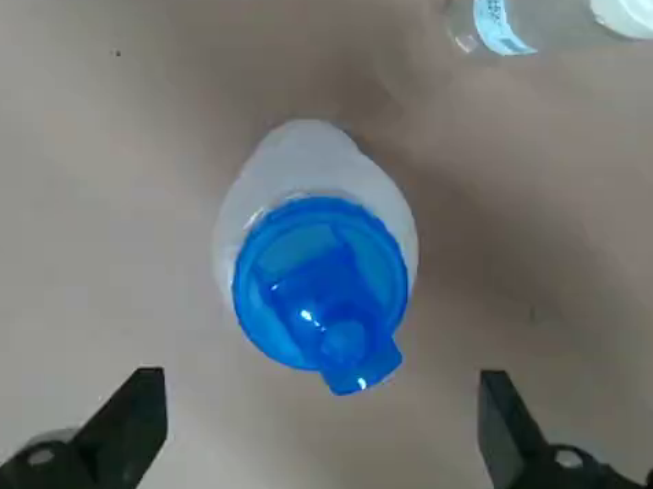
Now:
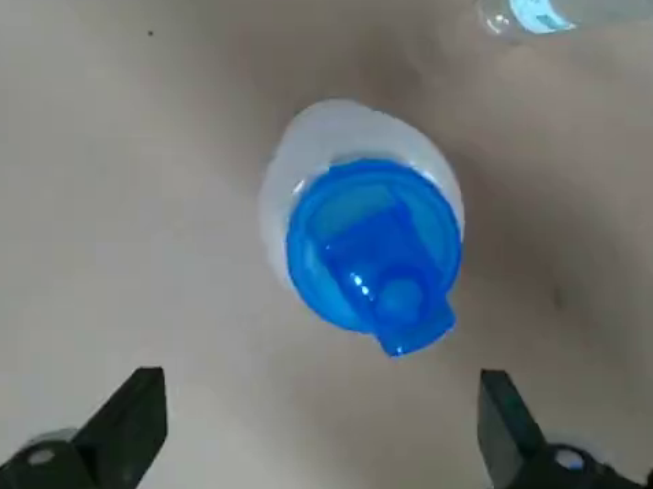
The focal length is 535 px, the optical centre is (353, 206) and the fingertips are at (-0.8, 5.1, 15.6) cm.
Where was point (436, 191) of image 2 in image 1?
[384, 230]
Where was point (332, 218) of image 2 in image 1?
[278, 258]
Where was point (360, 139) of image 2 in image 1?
[311, 174]
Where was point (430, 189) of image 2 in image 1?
[376, 230]
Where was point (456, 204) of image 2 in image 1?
[406, 242]
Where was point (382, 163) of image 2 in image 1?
[325, 200]
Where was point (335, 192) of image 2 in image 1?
[281, 232]
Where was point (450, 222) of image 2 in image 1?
[398, 263]
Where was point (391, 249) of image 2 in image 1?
[336, 289]
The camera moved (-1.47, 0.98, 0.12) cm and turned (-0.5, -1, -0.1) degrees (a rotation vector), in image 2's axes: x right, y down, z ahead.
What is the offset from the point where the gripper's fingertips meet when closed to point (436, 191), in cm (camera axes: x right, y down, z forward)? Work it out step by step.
Match in image 1: (384, 230)
Lens distortion: small
With the camera's turn undone = (384, 230) rotated by (0.5, 1, 0.1) degrees = (393, 225)
Disparity in x = 393 - 436 = -43 px
Pixels from centre = 393 - 353 = 40 px
Depth = (focal length · move right - pixels from centre · move ahead) / disparity = (535 · (-1.47) - 40 · 0.12) / (-43) = (-786.45 - 4.8) / (-43) = -791.25 / (-43) = 18.4 cm
Right of the camera = (x - centre x) · depth / focal length = (436 - 353) · 18.4 / 535 = 2.9 cm
Down from the camera = (y - centre y) · depth / focal length = (191 - 206) · 18.4 / 535 = -0.5 cm
Offset = (right, down, depth) - fingertips = (2.9, -0.5, 18.4) - (-0.8, 5.1, 15.6) = (3.7, -5.6, 2.8) cm
Would the fingertips close on that exact spot? no
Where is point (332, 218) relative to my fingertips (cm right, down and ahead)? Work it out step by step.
Match in image 1: (278, 258)
Lens distortion: small
With the camera's turn undone = (278, 258) rotated by (0.5, 1, 0.1) degrees = (287, 253)
Disparity in x = 287 - 332 = -45 px
Pixels from centre = 287 - 353 = -66 px
Depth = (focal length · move right - pixels from centre · move ahead) / disparity = (535 · (-1.47) - (-66) · 0.12) / (-45) = (-786.45 - (-7.92)) / (-45) = -778.53 / (-45) = 17.3 cm
Right of the camera = (x - centre x) · depth / focal length = (332 - 353) · 17.3 / 535 = -0.7 cm
Down from the camera = (y - centre y) · depth / focal length = (218 - 206) · 17.3 / 535 = 0.4 cm
Offset = (right, down, depth) - fingertips = (-0.7, 0.4, 17.3) - (-0.8, 5.1, 15.6) = (0.1, -4.7, 1.7) cm
Would the fingertips close on that exact spot? no
